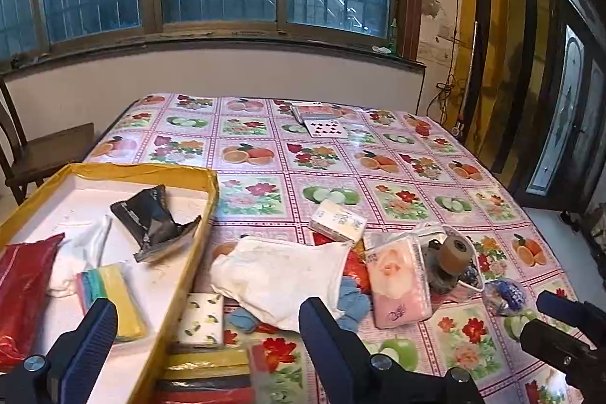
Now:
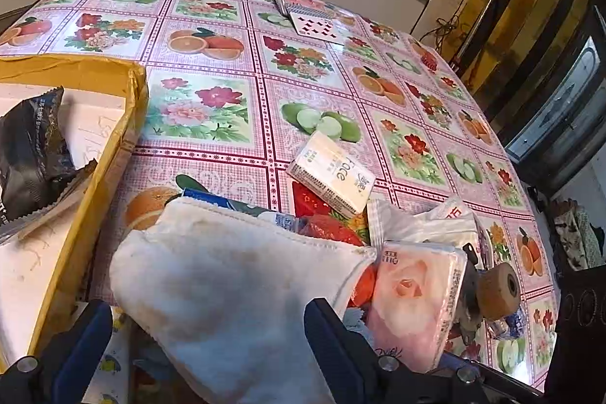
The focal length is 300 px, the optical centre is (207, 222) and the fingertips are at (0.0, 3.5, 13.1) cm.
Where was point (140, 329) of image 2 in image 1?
[229, 300]
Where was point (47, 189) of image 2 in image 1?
[174, 230]
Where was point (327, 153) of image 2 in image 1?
[332, 210]
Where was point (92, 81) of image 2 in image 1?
[181, 181]
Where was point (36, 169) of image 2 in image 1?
[167, 220]
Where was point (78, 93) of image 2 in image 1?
[173, 189]
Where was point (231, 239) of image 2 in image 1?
[275, 252]
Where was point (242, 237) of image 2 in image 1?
[281, 251]
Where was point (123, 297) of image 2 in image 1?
[220, 281]
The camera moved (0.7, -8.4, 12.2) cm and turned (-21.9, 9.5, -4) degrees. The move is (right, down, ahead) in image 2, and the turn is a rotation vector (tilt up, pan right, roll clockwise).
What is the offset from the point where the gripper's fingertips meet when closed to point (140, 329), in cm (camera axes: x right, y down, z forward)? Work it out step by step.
Same point in image 1: (229, 300)
Lens distortion: small
With the camera's turn undone = (229, 300) rotated by (21.9, -9.5, 4) degrees = (177, 183)
Shift in y = 183 - 329 = -146 px
Pixels from centre = 183 - 222 = -39 px
Depth = (focal length * move down - pixels from centre * move ahead) / shift = (300 * (-8.4) - (-39) * 12.2) / (-146) = (-2520 - (-475.8)) / (-146) = -2044.2 / (-146) = 14.0 cm
Right of the camera ~ -3.3 cm
Down from the camera ~ 5.3 cm
Offset = (right, down, depth) - fingertips = (-3.3, 5.3, 14.0) - (0.0, 3.5, 13.1) = (-3.3, 1.8, 0.9) cm
Between the fingers? no
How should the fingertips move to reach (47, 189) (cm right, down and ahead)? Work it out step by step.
Same point in image 1: (174, 230)
Lens distortion: noticeable, but triangulation still works here
With the camera's turn undone = (174, 230) rotated by (21.9, -9.5, 4) degrees = (121, 104)
Shift in y = 104 - 189 = -85 px
Pixels from centre = 104 - 222 = -118 px
Depth = (focal length * move down - pixels from centre * move ahead) / shift = (300 * (-8.4) - (-118) * 12.2) / (-85) = (-2520 - (-1439.6)) / (-85) = -1080.4 / (-85) = 12.7 cm
Right of the camera ~ -7.6 cm
Down from the camera ~ -1.6 cm
Offset = (right, down, depth) - fingertips = (-7.6, -1.6, 12.7) - (0.0, 3.5, 13.1) = (-7.6, -5.1, -0.4) cm
Between the fingers? no
